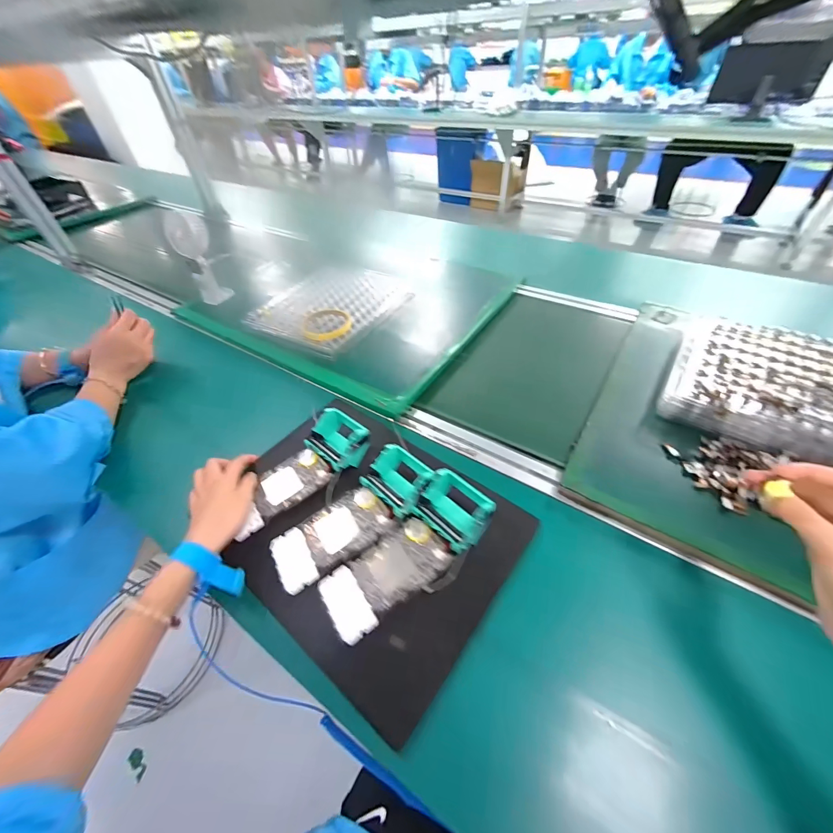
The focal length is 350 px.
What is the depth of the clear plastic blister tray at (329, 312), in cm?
72.3
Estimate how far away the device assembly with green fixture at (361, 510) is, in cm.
39.7
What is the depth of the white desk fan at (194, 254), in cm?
74.2
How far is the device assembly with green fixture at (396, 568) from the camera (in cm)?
36.1
